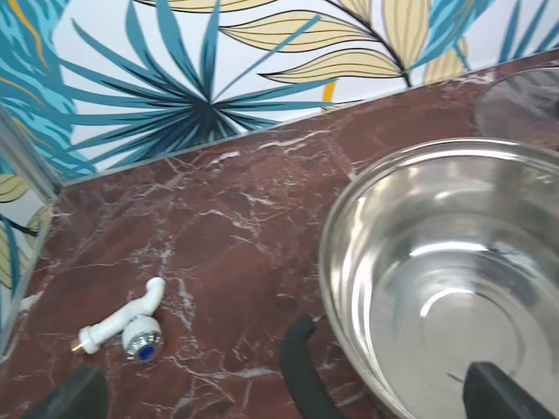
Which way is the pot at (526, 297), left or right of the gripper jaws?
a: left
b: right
b
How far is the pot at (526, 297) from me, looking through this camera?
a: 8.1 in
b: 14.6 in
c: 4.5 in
b
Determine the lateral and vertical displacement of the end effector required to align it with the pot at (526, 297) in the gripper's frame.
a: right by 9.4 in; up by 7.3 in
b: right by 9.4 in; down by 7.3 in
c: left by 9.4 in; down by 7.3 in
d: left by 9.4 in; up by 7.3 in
b
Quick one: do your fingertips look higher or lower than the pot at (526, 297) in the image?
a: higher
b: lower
b
